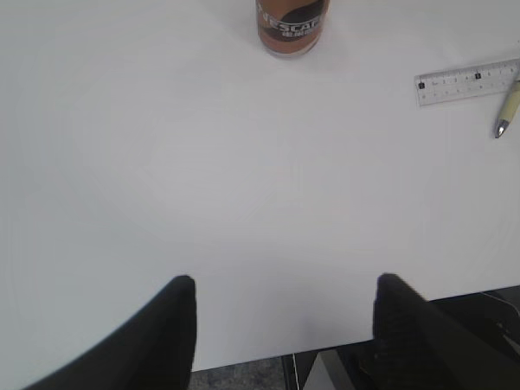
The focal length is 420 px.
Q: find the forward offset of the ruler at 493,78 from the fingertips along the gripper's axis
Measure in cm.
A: 30.3
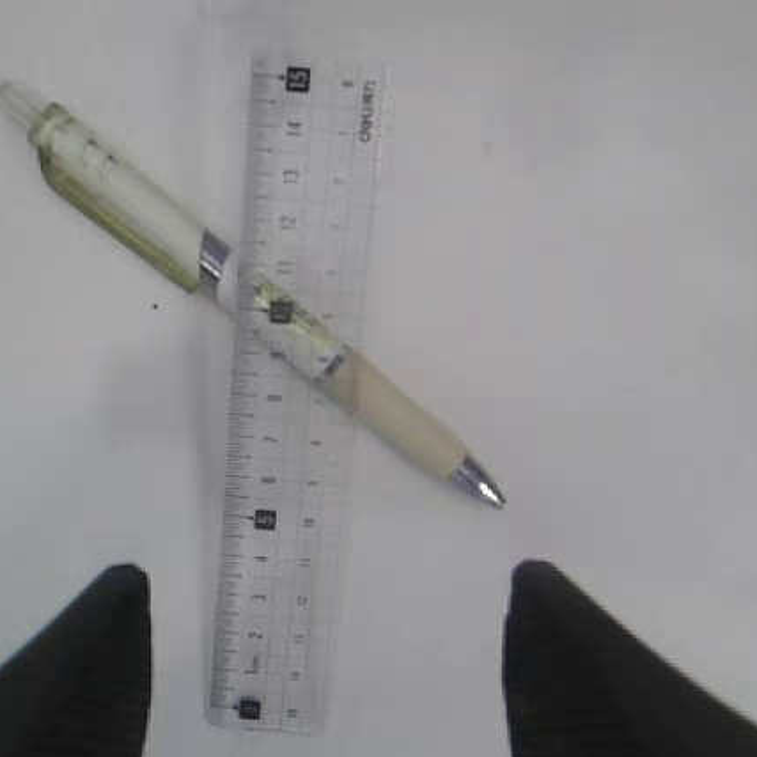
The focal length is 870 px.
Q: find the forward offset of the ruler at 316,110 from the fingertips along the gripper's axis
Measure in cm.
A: 11.3
